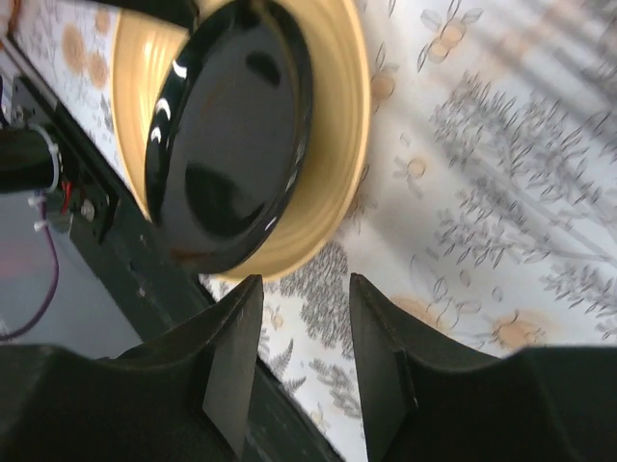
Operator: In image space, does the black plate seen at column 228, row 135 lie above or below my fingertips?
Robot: Above
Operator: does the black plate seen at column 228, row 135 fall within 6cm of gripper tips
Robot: No
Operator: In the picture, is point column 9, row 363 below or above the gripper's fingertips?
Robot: Below
